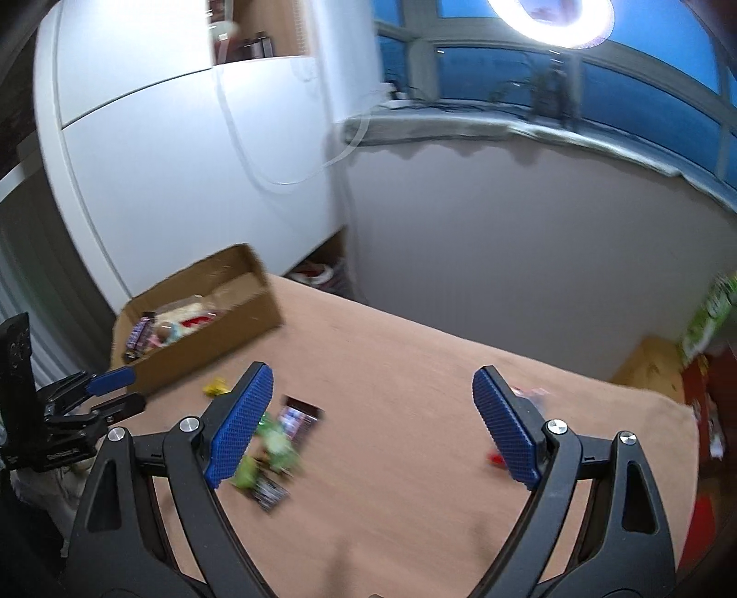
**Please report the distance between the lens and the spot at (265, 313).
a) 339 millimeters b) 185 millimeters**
a

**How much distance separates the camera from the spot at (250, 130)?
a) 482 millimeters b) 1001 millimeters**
a

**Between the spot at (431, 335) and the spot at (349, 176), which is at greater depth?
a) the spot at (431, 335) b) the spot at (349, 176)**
b

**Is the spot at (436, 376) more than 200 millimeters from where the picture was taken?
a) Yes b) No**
a

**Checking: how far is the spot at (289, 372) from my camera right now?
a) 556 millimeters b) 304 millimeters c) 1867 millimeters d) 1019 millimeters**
b

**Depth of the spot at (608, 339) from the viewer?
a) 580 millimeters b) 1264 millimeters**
a

